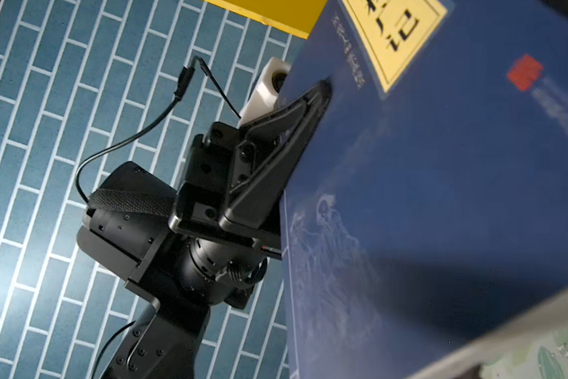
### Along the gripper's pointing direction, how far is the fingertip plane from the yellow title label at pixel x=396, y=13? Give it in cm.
6.3cm.

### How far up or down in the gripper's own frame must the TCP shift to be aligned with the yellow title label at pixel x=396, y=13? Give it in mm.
Up by 78mm.

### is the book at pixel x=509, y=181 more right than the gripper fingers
Yes.

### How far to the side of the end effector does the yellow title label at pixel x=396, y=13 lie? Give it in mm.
Right by 34mm.

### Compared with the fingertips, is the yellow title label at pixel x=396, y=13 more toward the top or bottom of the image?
Top.

